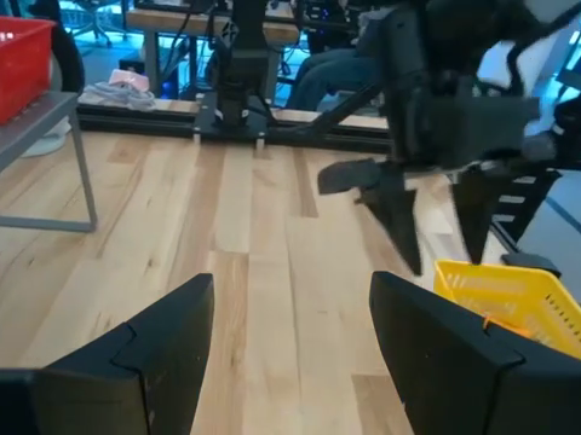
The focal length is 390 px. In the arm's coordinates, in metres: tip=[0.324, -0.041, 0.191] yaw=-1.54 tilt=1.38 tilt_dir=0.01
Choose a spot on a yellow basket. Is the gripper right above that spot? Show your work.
Yellow basket: pixel (518, 296)
Where the gripper would land: below the image
Offset right in the image ≈ 0.247 m
Offset up in the image ≈ 0.193 m
Image right, in the arm's axes = (cos(yaw), sin(yaw)) = (cos(-1.54), sin(-1.54)) = (0.031, -1.000)
Image up, in the arm's axes = (-sin(yaw), cos(yaw)) = (1.000, 0.031)
Move = offset right × image right + offset up × image up = 0.247 × (0.031, -1.000) + 0.193 × (1.000, 0.031) = (0.201, -0.241) m
Target = tip + move = (0.324, -0.041) + (0.201, -0.241) = (0.525, -0.282) m
Distance to move = √(0.201² + (-0.241)²) = 0.314 m
Lined up (within 0.02 m)? 0.314 ≥ 0.02, so no
